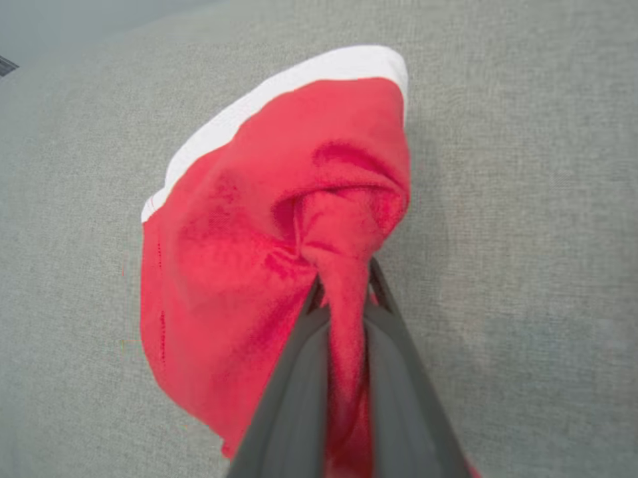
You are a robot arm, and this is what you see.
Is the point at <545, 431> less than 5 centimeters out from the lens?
No.
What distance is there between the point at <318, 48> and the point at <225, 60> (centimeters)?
~8.1 centimeters
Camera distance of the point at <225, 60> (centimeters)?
25.9 centimeters from the camera.
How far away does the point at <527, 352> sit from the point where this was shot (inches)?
5.5 inches.
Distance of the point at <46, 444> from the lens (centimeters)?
Maybe 25.0 centimeters.
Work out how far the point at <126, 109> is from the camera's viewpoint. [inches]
11.4 inches, roughly.
